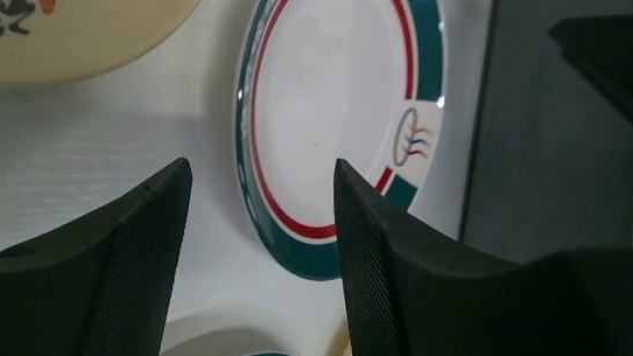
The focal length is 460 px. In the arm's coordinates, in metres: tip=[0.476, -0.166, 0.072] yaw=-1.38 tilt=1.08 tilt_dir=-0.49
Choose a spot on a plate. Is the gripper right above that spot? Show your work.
Plate: at (340, 74)
Spot straight below the gripper: (166, 147)
Offset right in the picture ≈ 0.118 m
Offset up in the picture ≈ 0.026 m
Picture right, in the arm's axes = (cos(yaw), sin(yaw)) = (cos(-1.38), sin(-1.38)) = (0.190, -0.982)
Picture up, in the arm's axes = (-sin(yaw), cos(yaw)) = (0.982, 0.190)
Move = offset right · picture right + offset up · picture up = 0.118 · (0.190, -0.982) + 0.026 · (0.982, 0.190) = (0.048, -0.111) m
Target = tip + move = (0.476, -0.166) + (0.048, -0.111) = (0.524, -0.277) m
Length of the move = √(0.048² + (-0.111)²) = 0.121 m
Lined up (within 0.02 m)? 0.121 ≥ 0.02, so no
